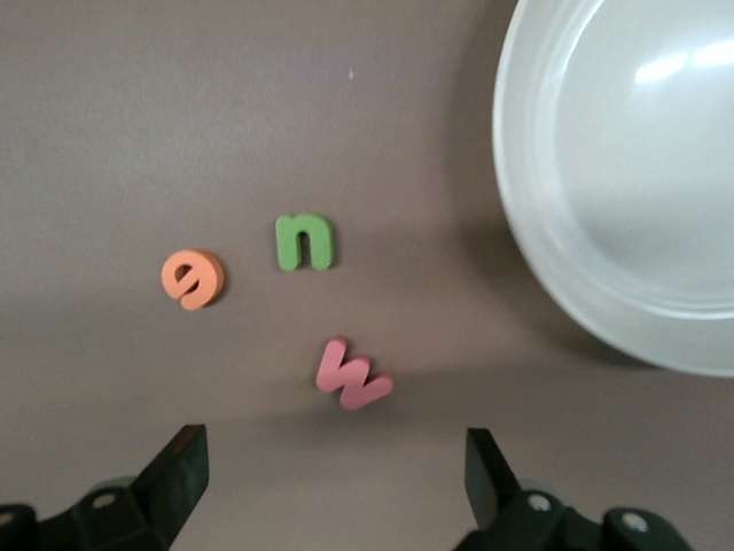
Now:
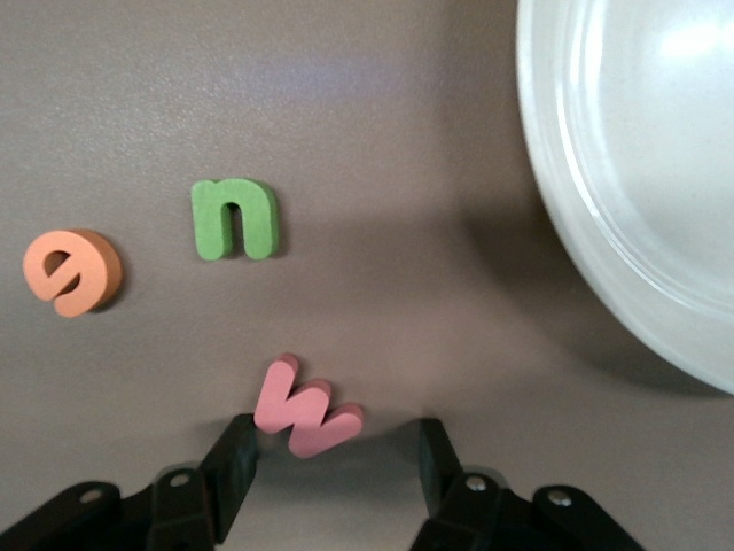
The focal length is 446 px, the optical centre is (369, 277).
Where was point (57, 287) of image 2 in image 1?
[183, 289]
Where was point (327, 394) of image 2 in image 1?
[367, 364]
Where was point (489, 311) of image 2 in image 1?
[482, 305]
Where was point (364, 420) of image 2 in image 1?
[394, 384]
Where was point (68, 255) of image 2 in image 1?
[191, 267]
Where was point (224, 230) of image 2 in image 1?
[297, 249]
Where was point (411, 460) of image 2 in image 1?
[427, 413]
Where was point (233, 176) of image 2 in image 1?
[303, 212]
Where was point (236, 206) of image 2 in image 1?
[306, 233]
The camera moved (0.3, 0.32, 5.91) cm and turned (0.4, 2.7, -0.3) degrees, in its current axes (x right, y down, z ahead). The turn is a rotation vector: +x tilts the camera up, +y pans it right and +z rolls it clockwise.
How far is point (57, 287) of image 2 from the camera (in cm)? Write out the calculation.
Match in image 1: (183, 289)
Lens distortion: small
Without the rotation = (183, 289) rotated by (-0.4, -2.7, 0.3) degrees = (158, 291)
Parallax in x = 158 - 57 = 101 px
Pixels from centre = 158 - 369 = -211 px
Depth = (focal length · move right - pixels from centre · move ahead) / parallax = (446 · 0.3 - (-211) · 5.91) / 101 = (133.8 - (-1247.01)) / 101 = 1380.81 / 101 = 13.7 cm
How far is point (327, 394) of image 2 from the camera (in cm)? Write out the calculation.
Match in image 1: (367, 364)
Lens distortion: small
Without the rotation = (367, 364) rotated by (-0.4, -2.7, 0.3) degrees = (345, 367)
Parallax in y = 367 - 394 = -27 px
Pixels from centre = 367 - 277 = 90 px
Depth = (focal length · move down - pixels from centre · move ahead) / parallax = (446 · 0.32 - 90 · 5.91) / (-27) = (142.72 - 531.9) / (-27) = -389.18 / (-27) = 14.4 cm
